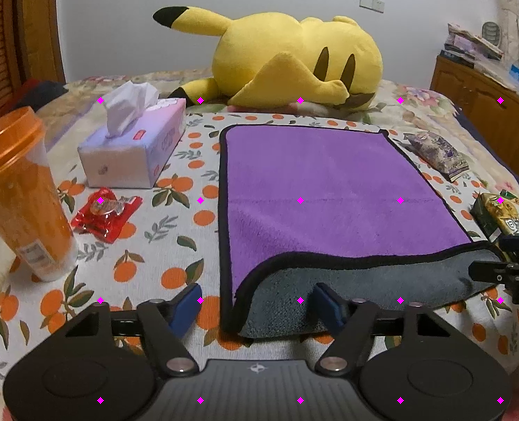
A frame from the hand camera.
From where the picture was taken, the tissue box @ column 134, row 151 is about 24 centimeters away.
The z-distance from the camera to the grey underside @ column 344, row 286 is 17 centimeters.
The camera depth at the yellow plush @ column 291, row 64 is 39 centimeters.
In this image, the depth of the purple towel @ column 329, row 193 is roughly 28 centimeters.
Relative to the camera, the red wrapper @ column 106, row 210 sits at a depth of 22 centimeters.
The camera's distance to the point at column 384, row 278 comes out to 18 centimeters.
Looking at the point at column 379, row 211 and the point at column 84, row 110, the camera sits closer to the point at column 379, row 211.
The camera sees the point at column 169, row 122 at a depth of 29 centimeters.
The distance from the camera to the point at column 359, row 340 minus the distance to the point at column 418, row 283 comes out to -11 centimeters.
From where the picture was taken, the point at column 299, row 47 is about 45 centimeters away.
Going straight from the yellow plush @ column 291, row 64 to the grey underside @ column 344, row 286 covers 38 centimeters.
